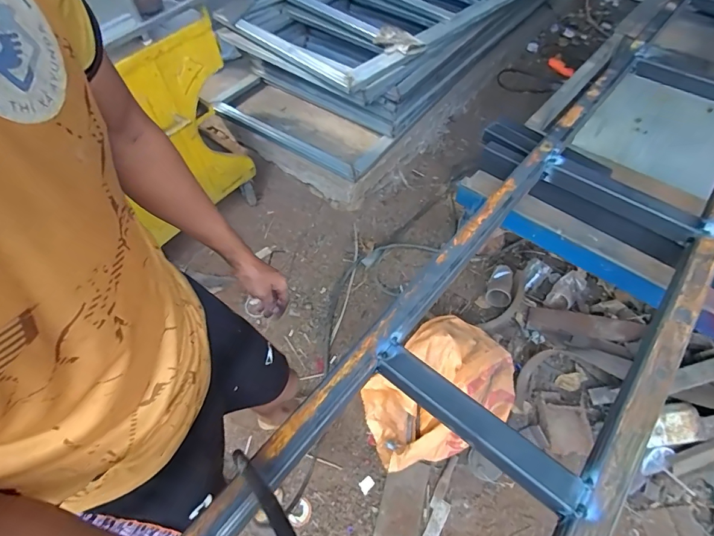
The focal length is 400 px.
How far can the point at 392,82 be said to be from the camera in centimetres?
164.9

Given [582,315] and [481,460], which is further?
[582,315]

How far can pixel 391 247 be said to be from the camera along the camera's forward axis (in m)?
1.689

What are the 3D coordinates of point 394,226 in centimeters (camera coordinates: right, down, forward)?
(16.5, -18.3, 176.6)

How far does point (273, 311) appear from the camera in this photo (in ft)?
2.269

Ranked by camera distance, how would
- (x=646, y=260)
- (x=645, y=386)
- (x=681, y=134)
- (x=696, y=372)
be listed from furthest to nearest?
(x=681, y=134) > (x=696, y=372) > (x=646, y=260) > (x=645, y=386)

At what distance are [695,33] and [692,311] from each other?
1.289m

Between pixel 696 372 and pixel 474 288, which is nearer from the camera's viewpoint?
pixel 696 372

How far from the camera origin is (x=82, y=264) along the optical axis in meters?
0.254

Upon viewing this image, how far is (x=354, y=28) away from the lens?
6.013 feet

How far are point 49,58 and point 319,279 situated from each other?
140.0 centimetres

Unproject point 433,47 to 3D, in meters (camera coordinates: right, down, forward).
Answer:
(0.343, -0.992, 1.791)

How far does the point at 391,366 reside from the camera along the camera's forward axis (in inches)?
20.73

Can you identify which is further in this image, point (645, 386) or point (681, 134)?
point (681, 134)

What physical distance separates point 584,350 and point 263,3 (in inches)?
81.82

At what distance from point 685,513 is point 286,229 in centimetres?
164.5

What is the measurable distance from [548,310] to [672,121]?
29.23 inches

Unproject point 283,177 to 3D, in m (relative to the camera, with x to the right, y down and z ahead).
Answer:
(-0.350, -0.427, 1.886)

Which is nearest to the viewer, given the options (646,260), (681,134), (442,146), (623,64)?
(646,260)

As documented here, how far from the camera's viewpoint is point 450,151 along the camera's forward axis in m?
2.057

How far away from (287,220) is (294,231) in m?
0.091

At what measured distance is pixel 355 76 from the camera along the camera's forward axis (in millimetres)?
1542

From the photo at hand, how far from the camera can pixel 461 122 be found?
218.9 centimetres
